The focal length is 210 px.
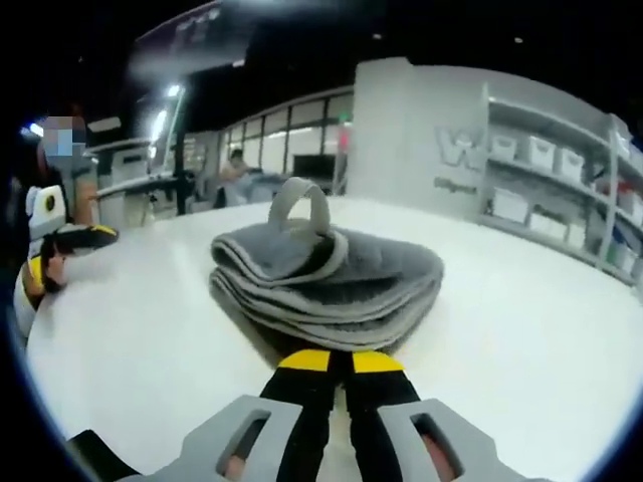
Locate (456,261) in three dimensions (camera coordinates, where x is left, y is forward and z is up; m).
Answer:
(-0.207, 0.324, -0.020)

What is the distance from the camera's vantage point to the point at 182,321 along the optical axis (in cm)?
14.1

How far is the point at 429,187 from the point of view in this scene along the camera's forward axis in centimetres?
236.1

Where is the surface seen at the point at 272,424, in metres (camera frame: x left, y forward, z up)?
(0.021, 0.052, -0.059)

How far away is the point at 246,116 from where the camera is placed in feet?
13.85

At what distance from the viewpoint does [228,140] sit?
491.1 centimetres

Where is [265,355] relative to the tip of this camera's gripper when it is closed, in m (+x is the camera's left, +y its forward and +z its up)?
(0.060, 0.001, -0.018)

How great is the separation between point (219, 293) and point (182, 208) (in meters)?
0.64

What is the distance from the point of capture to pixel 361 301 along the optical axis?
4.41 inches

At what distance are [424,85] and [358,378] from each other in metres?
3.03

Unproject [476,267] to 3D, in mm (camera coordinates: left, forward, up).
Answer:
(-238, 303, -30)

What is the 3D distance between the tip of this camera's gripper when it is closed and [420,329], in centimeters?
7.3

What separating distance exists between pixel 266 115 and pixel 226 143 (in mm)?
1625

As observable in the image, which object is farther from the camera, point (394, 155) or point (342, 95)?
point (342, 95)

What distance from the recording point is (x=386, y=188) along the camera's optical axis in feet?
8.53

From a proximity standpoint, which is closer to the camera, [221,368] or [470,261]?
[221,368]

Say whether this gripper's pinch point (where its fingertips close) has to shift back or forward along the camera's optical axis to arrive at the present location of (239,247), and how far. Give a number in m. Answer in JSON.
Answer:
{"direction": "forward", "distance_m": 0.033}

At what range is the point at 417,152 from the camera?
7.483 feet

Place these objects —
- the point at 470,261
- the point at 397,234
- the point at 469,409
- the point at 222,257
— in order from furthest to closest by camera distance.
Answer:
the point at 397,234
the point at 470,261
the point at 222,257
the point at 469,409

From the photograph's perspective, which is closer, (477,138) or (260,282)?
(260,282)

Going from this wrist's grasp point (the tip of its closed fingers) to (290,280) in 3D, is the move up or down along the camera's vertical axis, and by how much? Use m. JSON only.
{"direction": "up", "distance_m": 0.037}

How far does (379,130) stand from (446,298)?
2721 mm

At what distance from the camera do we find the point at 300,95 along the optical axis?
3458 millimetres

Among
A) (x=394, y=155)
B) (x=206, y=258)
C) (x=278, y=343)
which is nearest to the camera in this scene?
(x=278, y=343)

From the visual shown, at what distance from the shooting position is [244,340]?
5.44 inches

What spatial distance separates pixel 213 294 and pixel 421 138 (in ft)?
8.94

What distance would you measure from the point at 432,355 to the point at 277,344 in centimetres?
11.6
